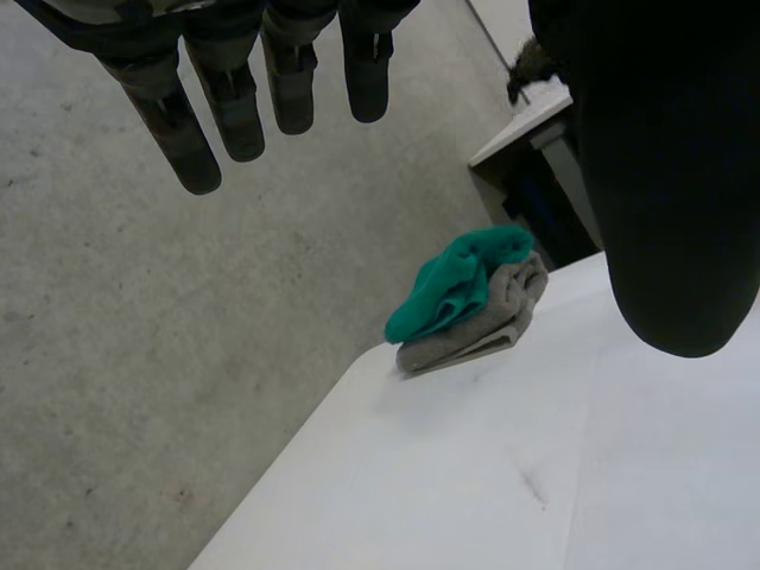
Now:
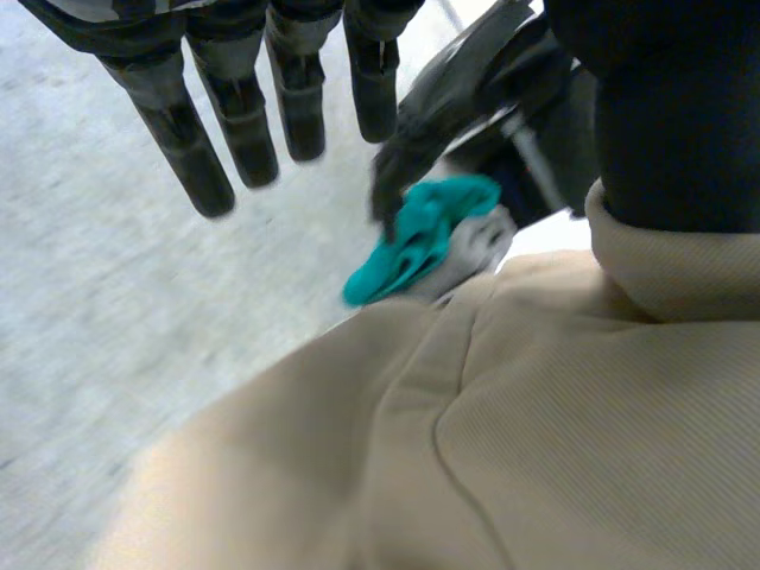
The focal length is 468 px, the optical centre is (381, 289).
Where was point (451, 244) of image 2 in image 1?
[490, 291]
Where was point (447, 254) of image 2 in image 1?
[486, 301]
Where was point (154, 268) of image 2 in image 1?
[208, 302]
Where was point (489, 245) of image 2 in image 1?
[524, 287]
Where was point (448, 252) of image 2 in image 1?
[487, 299]
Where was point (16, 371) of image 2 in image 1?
[95, 405]
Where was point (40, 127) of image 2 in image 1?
[107, 175]
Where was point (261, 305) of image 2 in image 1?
[303, 331]
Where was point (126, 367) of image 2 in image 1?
[187, 397]
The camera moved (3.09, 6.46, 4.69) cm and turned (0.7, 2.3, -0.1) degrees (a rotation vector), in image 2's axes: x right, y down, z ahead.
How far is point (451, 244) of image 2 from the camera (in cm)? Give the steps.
Match in image 1: (490, 291)
Lens distortion: small
Without the rotation = (490, 291) rotated by (-0.7, -2.3, 0.1) degrees = (470, 297)
Shift in y = 297 - 244 = 53 px
Pixels from centre = 297 - 289 = 8 px
Depth = (focal length * move down - pixels from centre * move ahead) / shift = (468 * 6.46 - 8 * 4.69) / 53 = (3023.28 - 37.52) / 53 = 2985.76 / 53 = 56.3 cm
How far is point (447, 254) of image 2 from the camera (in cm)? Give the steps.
Match in image 1: (486, 301)
Lens distortion: small
Without the rotation = (486, 301) rotated by (-0.7, -2.3, 0.1) degrees = (466, 307)
Shift in y = 307 - 254 = 53 px
Pixels from centre = 307 - 289 = 18 px
Depth = (focal length * move down - pixels from centre * move ahead) / shift = (468 * 6.46 - 18 * 4.69) / 53 = (3023.28 - 84.42) / 53 = 2938.86 / 53 = 55.5 cm
